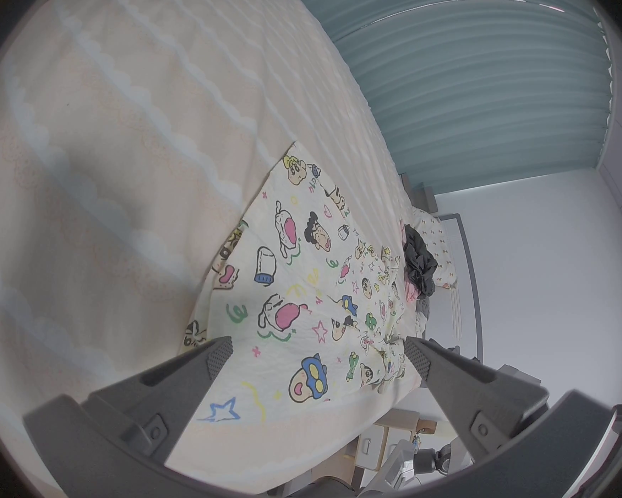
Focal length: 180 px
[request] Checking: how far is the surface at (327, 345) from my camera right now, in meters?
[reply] 0.19 m
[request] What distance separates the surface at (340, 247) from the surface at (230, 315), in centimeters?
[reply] 21 cm
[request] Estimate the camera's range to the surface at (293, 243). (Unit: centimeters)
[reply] 21 cm
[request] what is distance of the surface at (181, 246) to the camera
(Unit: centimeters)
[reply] 11 cm
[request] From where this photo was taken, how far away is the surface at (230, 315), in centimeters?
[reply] 12 cm
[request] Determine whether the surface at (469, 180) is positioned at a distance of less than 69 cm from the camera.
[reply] no
